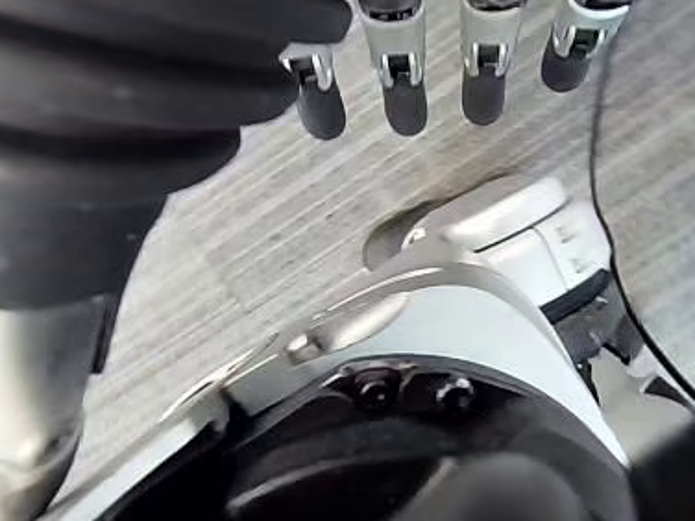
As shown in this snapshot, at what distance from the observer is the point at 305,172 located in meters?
0.601

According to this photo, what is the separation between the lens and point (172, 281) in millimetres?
644

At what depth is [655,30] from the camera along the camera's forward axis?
0.525 meters

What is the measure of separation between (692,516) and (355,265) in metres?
0.585

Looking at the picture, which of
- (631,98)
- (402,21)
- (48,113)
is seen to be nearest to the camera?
(48,113)

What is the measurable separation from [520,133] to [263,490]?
555 millimetres

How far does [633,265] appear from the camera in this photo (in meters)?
0.575

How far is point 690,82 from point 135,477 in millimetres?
619

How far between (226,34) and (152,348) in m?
0.652

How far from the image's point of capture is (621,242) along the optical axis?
572 mm

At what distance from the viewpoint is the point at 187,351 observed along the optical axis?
659mm

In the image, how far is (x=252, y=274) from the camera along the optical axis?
2.073 feet

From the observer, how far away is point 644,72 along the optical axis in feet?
1.753

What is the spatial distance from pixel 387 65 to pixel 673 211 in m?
0.514

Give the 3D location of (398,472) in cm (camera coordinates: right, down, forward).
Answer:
(0.6, 2.4, 6.6)

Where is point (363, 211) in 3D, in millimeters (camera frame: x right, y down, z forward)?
(18, -53, 602)

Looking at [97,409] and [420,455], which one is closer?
[420,455]

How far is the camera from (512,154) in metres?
0.569

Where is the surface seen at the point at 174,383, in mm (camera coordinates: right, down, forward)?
(-190, 136, 669)

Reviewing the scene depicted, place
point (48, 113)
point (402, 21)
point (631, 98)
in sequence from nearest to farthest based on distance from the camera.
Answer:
point (48, 113) < point (402, 21) < point (631, 98)

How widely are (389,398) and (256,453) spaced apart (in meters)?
0.021

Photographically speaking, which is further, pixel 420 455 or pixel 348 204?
pixel 348 204
